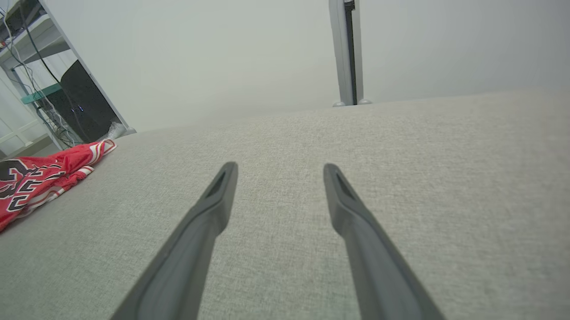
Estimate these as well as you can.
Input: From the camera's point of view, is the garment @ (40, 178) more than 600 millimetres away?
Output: No
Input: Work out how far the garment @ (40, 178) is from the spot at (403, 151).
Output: Somewhere around 53.5 centimetres.
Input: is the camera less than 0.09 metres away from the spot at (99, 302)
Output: No
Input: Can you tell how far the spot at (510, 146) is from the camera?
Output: Close to 19.4 centimetres.
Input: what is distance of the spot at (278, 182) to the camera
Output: It's roughly 22.8 centimetres from the lens.
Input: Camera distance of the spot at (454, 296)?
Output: Somewhere near 11.8 centimetres.
